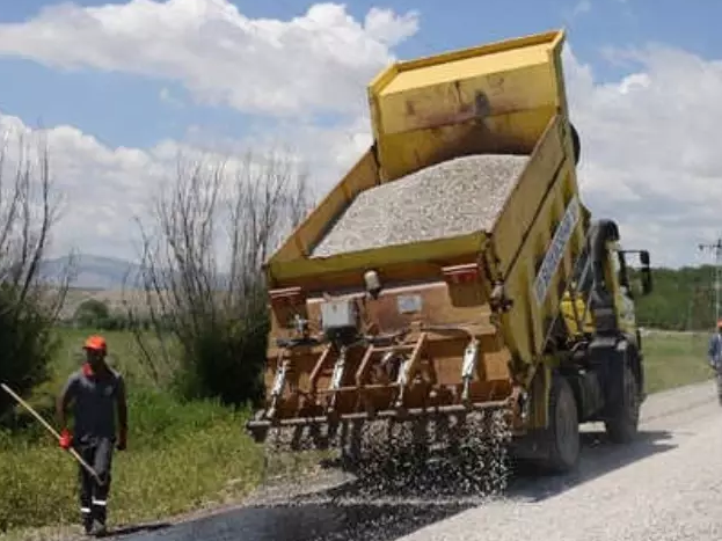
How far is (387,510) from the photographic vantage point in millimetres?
8894

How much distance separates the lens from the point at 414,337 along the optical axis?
950 cm

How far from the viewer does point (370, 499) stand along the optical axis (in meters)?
9.57

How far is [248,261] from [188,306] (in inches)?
48.6

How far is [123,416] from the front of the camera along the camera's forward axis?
903cm

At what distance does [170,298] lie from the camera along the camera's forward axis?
60.5 ft

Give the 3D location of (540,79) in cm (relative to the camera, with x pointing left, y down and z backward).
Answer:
(-192, -204, -1182)

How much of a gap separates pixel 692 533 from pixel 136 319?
13268mm

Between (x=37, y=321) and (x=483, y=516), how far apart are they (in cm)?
899

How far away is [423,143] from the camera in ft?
40.7

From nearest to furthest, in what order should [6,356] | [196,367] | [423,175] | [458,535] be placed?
[458,535]
[423,175]
[6,356]
[196,367]

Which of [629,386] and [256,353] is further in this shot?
[256,353]

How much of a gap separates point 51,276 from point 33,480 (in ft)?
21.3

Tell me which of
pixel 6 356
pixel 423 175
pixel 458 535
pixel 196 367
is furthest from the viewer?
pixel 196 367

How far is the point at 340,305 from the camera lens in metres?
9.74

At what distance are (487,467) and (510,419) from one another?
1.10 metres

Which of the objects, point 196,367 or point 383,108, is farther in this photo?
point 196,367

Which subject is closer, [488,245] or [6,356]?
[488,245]

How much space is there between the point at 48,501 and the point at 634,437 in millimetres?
7237

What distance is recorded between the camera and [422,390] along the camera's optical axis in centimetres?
940

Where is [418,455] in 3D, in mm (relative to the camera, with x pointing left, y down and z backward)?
(-527, 1682, -10018)

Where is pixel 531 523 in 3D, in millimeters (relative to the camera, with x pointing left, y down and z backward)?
(-1216, 1804, -7829)

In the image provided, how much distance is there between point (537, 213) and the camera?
420 inches
